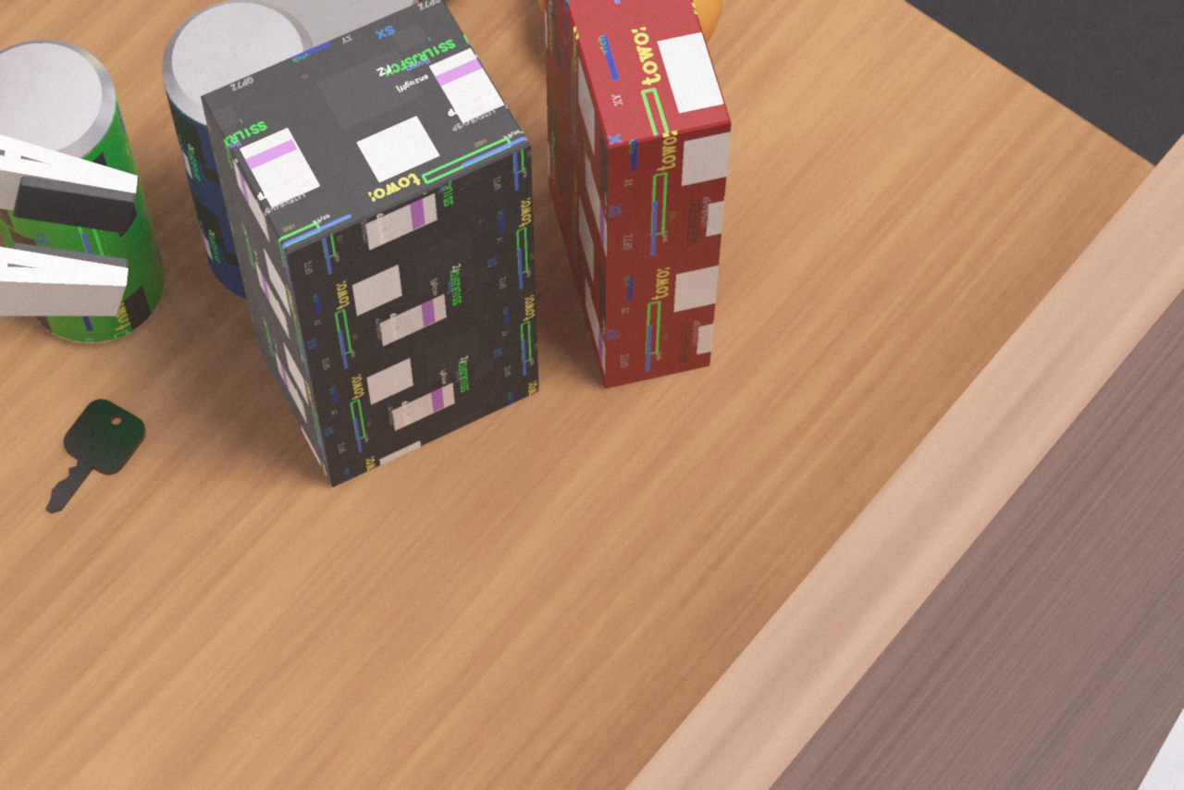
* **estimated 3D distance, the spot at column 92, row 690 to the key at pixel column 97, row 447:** 9.5 cm
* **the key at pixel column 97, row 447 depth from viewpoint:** 103.3 cm
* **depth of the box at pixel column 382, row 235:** 89.0 cm
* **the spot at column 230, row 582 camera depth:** 101.3 cm
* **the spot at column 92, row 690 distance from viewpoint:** 99.4 cm
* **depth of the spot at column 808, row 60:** 111.3 cm
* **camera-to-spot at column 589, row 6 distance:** 91.5 cm
